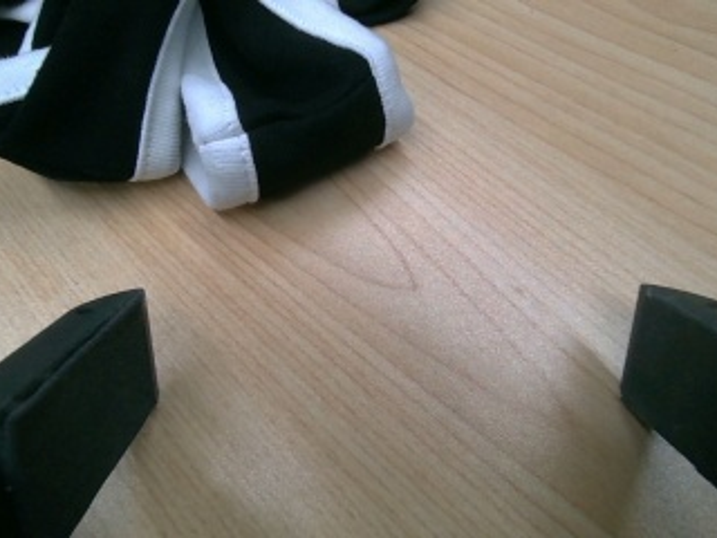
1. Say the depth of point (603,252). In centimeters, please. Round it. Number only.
11
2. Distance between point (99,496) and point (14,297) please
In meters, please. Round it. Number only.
0.05
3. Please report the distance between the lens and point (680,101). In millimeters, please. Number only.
136
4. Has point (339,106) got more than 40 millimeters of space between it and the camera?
yes
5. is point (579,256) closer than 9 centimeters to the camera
no
